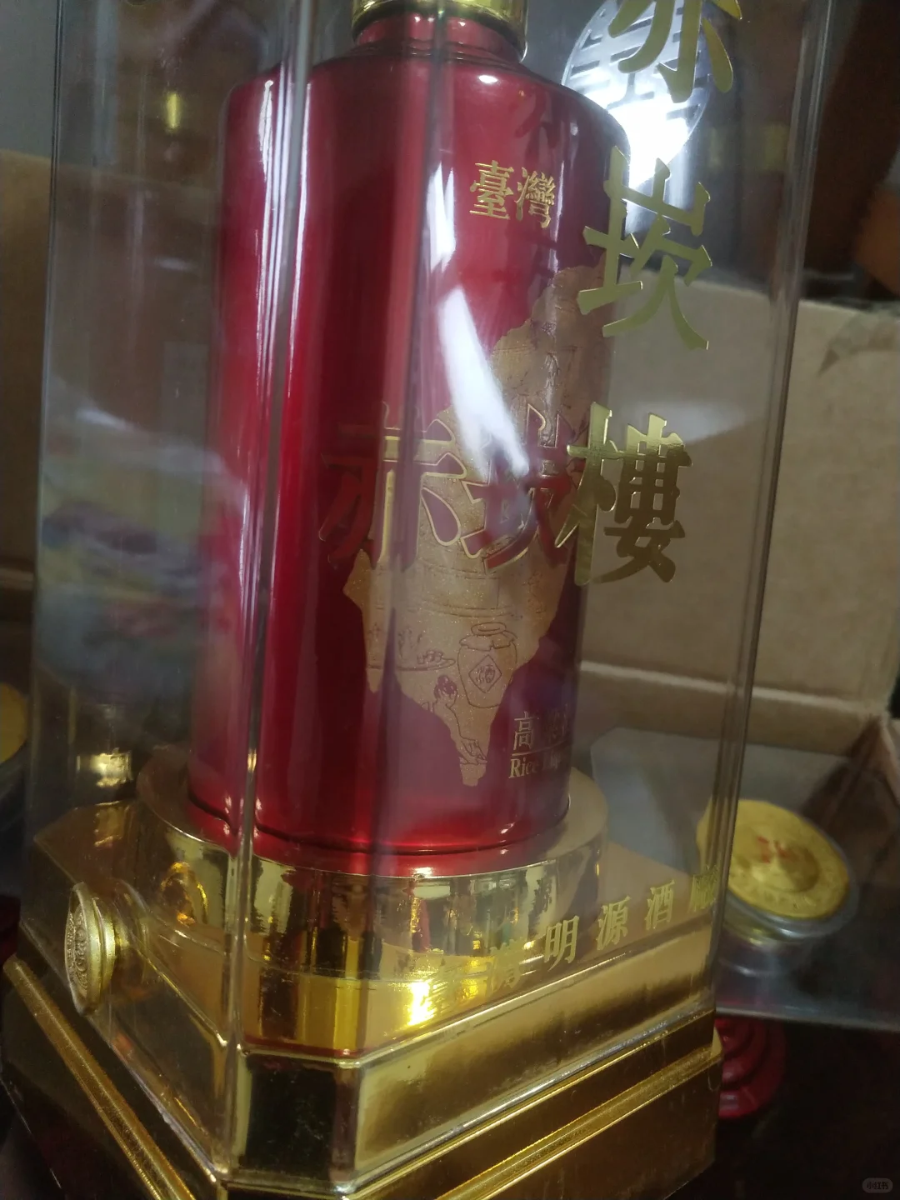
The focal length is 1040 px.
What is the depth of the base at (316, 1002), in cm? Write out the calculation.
Opposite edges: (4, 980), (708, 975)
Real size ≈ 15.8 cm
Size in the image = sqrt((708 - 4)^2 + (980 - 975)^2) = 704 px
Depth = focal length * real size / size in the image = 1040 * 15.8 / 704 = 23.3 cm
